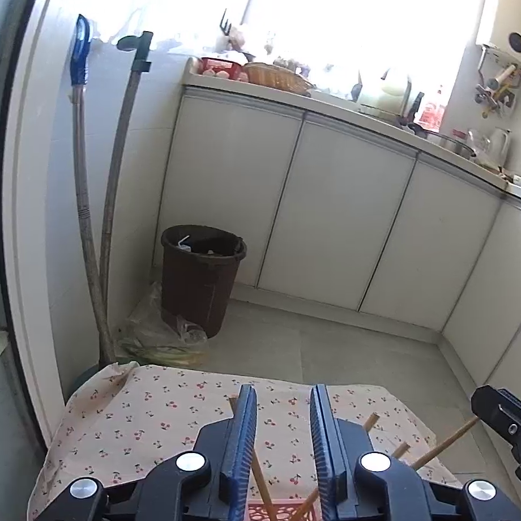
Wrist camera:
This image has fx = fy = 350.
Input: To get the cherry-print cloth located at (132,417) out of the picture by the shortest sideways route, do I slide it left or right?
Output: Left
Input: Which border of the frame, left or right, lies furthest from the cherry-print cloth located at (132,417)?
Output: Right
